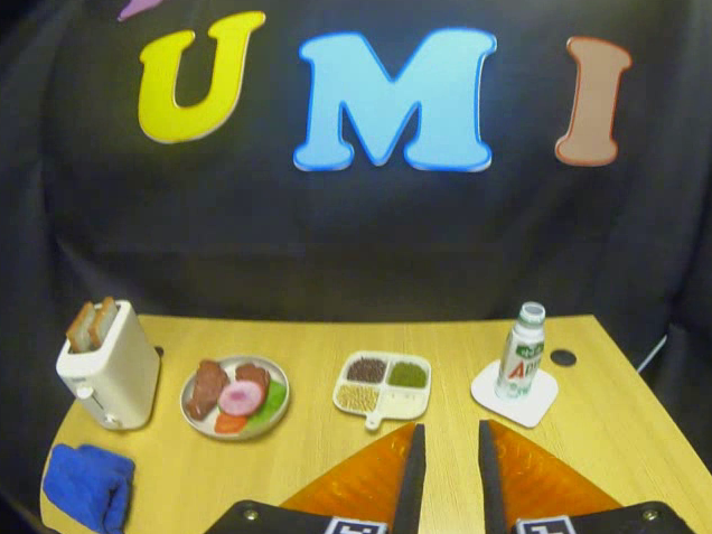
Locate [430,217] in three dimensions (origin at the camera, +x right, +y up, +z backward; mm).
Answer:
(136, 107, -672)

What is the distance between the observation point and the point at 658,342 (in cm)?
69.9

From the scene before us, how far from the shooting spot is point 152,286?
0.814m

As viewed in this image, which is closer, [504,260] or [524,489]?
[524,489]

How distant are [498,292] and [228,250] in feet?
1.943

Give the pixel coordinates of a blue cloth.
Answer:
[89, 488]

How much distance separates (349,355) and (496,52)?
71.2cm

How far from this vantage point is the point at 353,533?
6.2cm

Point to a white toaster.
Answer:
[110,367]

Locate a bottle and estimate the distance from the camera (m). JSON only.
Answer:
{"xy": [522, 350], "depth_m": 0.488}

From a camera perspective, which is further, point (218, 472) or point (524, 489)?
point (218, 472)

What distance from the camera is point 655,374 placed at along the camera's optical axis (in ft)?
2.244

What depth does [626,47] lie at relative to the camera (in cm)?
44.3

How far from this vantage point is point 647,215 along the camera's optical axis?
0.610m

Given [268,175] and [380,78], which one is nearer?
[380,78]

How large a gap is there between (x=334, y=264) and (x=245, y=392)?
1.086ft

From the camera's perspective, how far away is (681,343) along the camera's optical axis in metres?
0.606

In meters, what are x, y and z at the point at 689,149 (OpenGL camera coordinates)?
(0.691, 0.321, -0.513)

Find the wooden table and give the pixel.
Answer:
[315,471]

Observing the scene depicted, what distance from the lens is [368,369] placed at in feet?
2.133

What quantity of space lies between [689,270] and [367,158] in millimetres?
790
